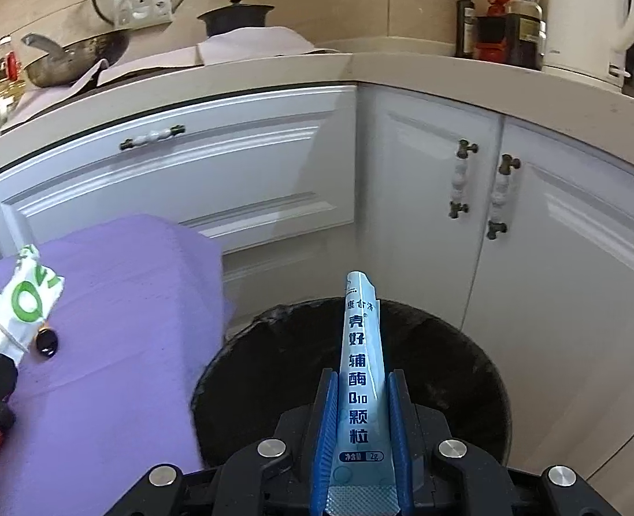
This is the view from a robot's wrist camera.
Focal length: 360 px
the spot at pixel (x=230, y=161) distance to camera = 25 inches
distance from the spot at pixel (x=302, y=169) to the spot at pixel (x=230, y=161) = 6 inches
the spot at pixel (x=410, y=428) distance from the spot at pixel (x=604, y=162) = 14 inches
